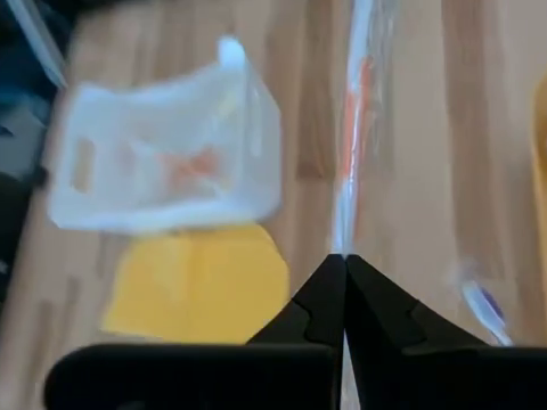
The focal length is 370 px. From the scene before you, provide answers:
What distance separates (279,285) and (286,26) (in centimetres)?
26.1

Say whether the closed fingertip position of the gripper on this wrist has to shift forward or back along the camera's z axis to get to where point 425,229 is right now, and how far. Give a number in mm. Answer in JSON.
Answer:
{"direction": "forward", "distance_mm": 156}

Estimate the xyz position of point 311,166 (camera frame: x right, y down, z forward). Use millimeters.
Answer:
(34, -33, 323)

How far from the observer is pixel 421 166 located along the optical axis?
0.911 feet

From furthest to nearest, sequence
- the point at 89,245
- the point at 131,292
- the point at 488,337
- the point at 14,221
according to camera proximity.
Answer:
the point at 14,221
the point at 89,245
the point at 131,292
the point at 488,337

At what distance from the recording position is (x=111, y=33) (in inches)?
20.46

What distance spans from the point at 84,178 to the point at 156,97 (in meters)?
0.104

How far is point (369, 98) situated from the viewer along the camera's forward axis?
314 mm

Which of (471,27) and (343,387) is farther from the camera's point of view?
(471,27)

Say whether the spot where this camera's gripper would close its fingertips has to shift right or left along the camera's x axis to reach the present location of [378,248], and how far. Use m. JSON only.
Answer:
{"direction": "right", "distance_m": 0.060}

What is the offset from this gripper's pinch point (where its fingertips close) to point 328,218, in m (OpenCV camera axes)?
(0.025, -0.008, 0.195)

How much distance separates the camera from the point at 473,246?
9.67 inches

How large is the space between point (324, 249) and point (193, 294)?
5.03 inches

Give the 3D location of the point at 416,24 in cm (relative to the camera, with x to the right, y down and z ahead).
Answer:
(12.6, -15.9, 31.2)

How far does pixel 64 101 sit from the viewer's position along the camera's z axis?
52.4 centimetres

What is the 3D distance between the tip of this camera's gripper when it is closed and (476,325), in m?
0.180

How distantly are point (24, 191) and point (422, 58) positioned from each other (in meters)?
0.495

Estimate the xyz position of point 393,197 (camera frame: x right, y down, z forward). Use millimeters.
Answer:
(95, -6, 281)

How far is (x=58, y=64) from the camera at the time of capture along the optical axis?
53.8 centimetres

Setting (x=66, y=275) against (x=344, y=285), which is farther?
(x=66, y=275)

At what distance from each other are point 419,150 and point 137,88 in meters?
0.346

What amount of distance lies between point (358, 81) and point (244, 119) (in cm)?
10.9

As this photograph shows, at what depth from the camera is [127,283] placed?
37.8cm

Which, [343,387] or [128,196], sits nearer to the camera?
[343,387]

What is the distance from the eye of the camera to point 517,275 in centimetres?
22.8

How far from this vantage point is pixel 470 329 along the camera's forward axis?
0.765 ft

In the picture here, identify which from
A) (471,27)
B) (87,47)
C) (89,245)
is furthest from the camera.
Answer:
(87,47)
